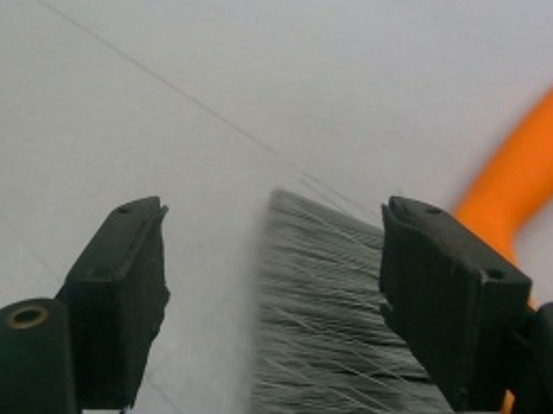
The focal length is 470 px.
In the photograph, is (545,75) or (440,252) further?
(545,75)

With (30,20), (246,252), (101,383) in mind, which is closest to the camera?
(101,383)

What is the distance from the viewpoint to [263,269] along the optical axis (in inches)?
6.35

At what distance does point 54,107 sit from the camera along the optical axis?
204mm

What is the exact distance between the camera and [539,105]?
0.602ft

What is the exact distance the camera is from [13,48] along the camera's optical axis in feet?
0.75

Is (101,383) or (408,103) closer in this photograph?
(101,383)

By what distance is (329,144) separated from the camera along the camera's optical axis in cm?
19.0

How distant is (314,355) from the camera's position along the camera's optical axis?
0.14m

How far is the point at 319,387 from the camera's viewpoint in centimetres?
13.8

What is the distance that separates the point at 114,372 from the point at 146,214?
0.102 feet

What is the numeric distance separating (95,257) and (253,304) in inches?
3.49

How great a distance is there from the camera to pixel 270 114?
0.20 metres

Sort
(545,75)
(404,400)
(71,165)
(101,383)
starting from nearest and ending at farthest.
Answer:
1. (101,383)
2. (404,400)
3. (71,165)
4. (545,75)

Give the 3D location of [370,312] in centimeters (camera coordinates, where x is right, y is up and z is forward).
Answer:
(2.9, -3.3, 14.9)

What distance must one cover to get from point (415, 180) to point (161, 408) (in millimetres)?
120

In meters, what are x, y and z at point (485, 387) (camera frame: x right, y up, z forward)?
(0.032, -0.028, 0.074)

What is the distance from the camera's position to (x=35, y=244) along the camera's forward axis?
0.17 m

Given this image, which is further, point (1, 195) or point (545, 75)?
point (545, 75)

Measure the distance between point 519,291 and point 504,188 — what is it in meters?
0.10

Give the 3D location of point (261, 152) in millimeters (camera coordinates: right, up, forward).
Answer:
(-7, 22, 189)

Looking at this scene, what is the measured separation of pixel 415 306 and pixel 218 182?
10.9 cm

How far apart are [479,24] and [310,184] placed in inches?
4.76
